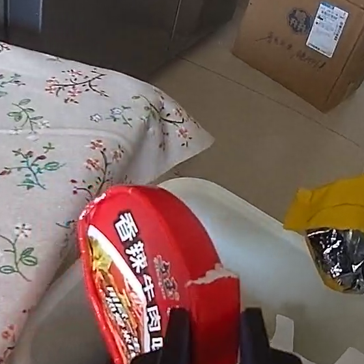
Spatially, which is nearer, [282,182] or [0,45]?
[0,45]

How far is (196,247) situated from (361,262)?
10.8 cm

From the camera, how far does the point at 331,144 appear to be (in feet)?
2.968

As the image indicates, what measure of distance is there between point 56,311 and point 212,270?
0.166 m

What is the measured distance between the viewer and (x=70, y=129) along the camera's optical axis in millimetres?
281

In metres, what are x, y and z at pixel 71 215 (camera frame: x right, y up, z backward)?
(-0.066, -0.019, -0.232)

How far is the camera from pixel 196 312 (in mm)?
109

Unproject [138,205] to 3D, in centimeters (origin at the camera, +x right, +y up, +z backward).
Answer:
(-1.4, -0.8, -13.3)

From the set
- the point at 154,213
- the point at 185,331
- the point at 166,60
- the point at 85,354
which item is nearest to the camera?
the point at 185,331

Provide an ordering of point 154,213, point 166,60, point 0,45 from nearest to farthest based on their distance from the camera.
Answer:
point 154,213, point 0,45, point 166,60

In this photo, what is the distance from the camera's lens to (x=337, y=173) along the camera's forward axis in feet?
2.732

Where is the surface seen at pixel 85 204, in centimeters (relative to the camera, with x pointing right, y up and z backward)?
(-6.1, -1.3, -24.5)

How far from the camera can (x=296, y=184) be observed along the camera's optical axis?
2.545 ft

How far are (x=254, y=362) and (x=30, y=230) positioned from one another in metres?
0.166

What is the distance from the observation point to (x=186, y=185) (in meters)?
0.336

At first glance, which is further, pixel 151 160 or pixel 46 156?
pixel 151 160

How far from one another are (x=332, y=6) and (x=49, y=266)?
0.905 m

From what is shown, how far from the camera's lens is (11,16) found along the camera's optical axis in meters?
0.472

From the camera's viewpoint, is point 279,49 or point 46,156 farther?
point 279,49

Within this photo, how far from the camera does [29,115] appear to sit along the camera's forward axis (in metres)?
0.287

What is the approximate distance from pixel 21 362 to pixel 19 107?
0.187 metres

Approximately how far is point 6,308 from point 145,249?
3.92 inches

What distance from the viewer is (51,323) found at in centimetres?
24.1
